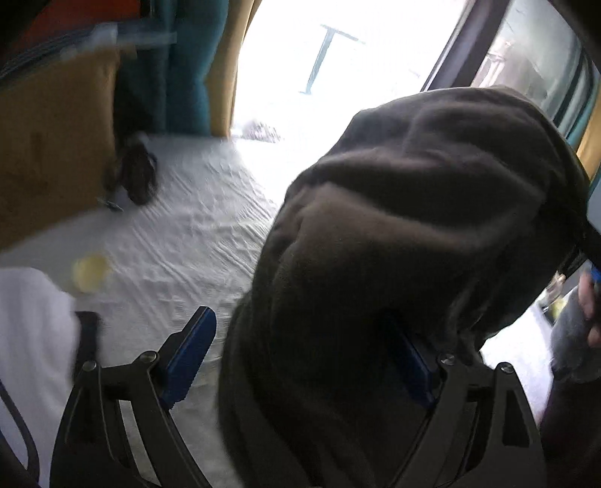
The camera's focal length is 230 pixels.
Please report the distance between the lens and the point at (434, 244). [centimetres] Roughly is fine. 7 centimetres
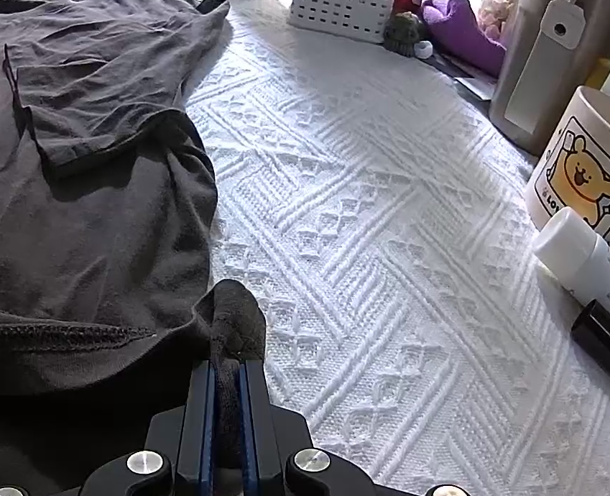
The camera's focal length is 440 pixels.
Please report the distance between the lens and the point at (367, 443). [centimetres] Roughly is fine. 13 centimetres
